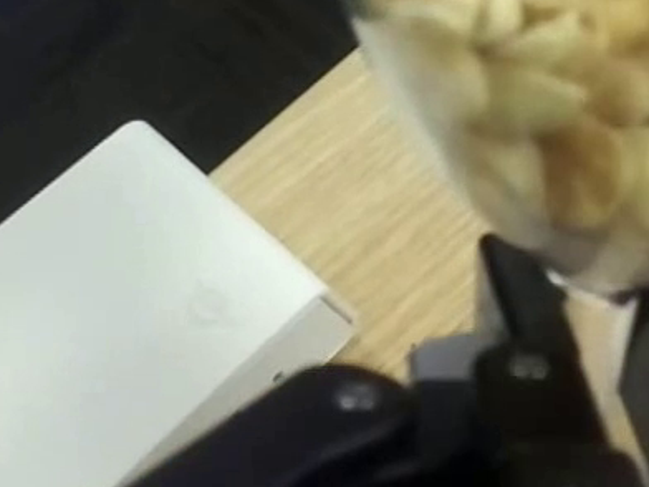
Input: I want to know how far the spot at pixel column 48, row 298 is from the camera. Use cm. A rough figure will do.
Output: 31
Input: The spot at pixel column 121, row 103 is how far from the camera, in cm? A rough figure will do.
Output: 136
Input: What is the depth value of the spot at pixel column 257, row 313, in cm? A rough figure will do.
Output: 31
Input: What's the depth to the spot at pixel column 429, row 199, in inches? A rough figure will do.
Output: 15
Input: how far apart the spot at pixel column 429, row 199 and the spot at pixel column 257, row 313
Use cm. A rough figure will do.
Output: 10
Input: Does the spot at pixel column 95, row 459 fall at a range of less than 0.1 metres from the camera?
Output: no
